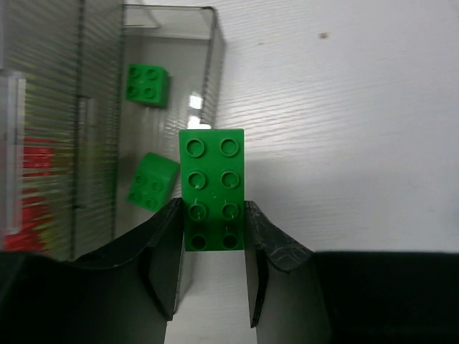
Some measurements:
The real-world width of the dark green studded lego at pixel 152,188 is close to 35 millimetres.
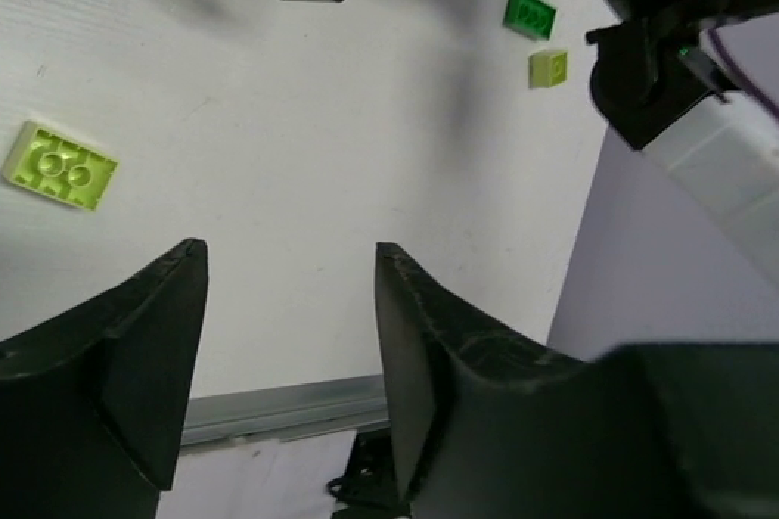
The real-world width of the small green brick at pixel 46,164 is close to 31 millimetres.
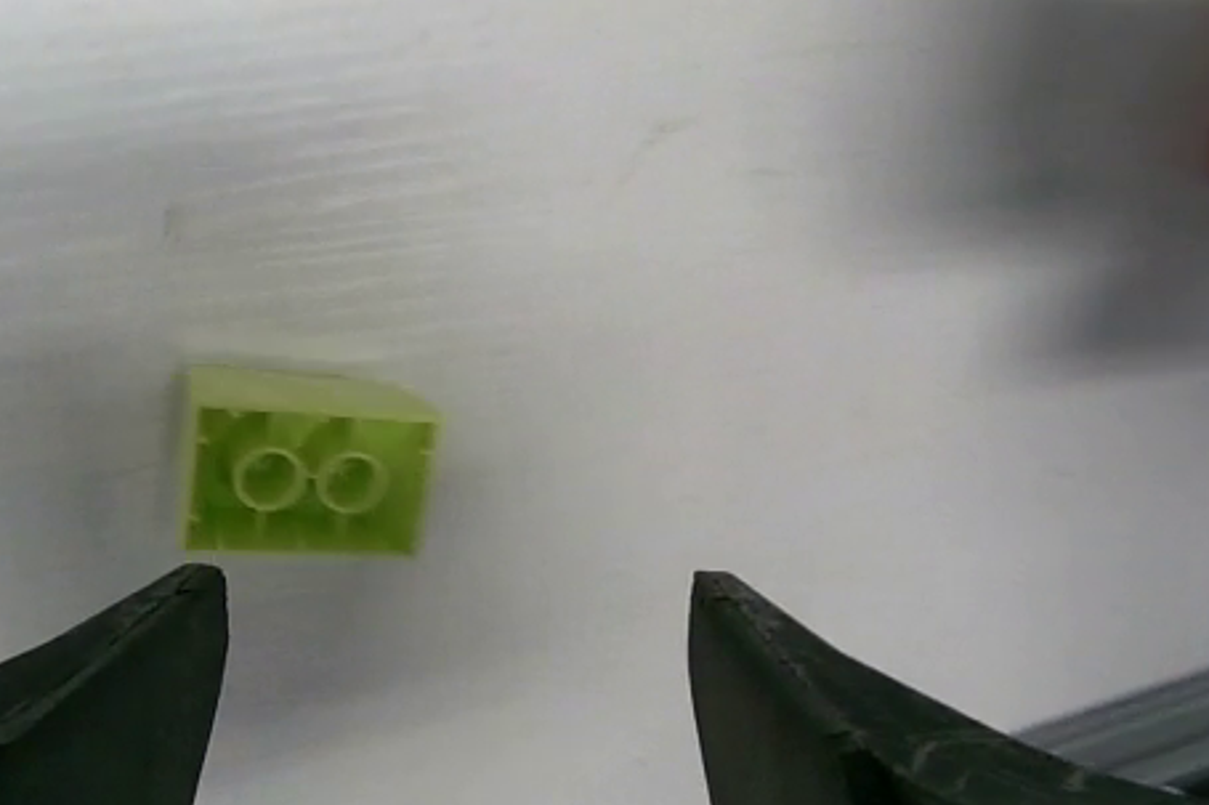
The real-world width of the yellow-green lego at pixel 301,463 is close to 47 millimetres.
